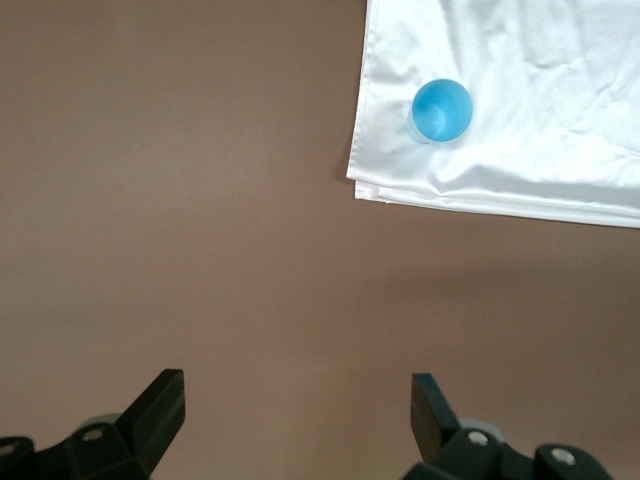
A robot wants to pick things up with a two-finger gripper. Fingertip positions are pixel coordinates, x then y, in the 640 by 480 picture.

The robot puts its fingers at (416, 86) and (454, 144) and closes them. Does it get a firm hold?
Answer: Yes

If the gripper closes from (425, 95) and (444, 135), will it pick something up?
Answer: No

